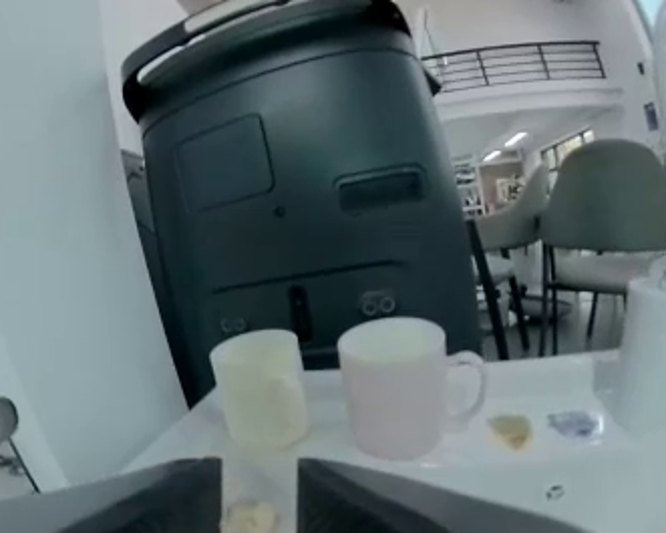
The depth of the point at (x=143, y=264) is 41 cm.
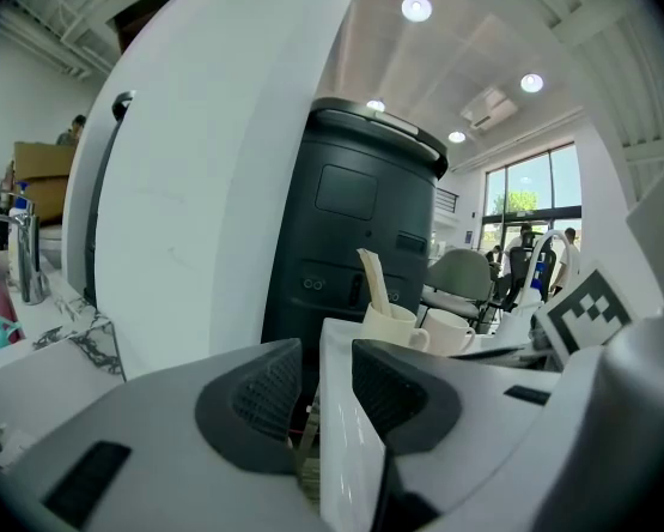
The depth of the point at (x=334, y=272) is 47 cm.
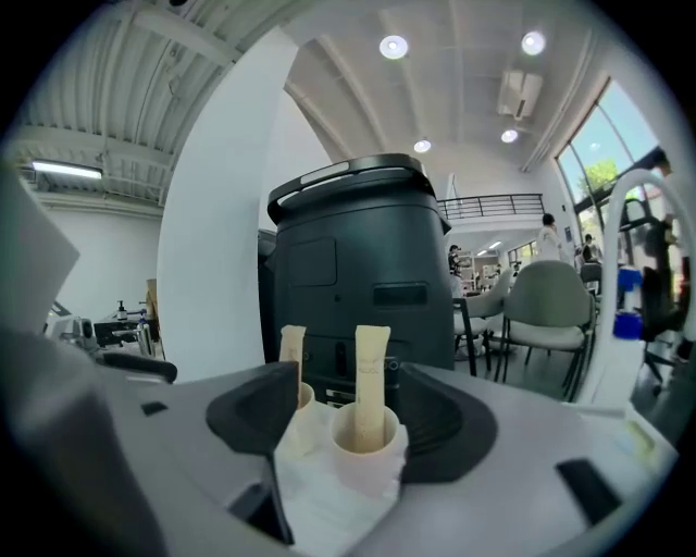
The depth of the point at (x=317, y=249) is 42 cm.
